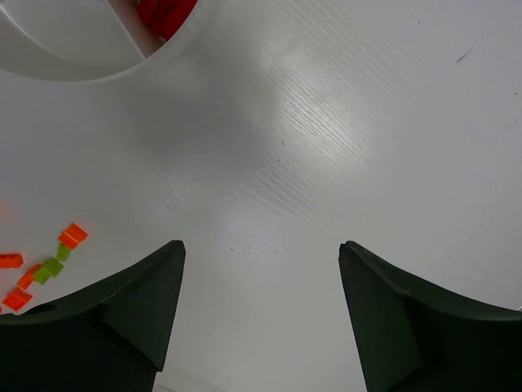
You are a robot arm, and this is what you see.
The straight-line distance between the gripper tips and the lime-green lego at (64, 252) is 21.4cm.
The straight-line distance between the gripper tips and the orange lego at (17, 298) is 27.6cm.
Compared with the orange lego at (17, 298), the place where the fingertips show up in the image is higher.
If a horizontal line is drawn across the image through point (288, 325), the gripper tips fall above it.
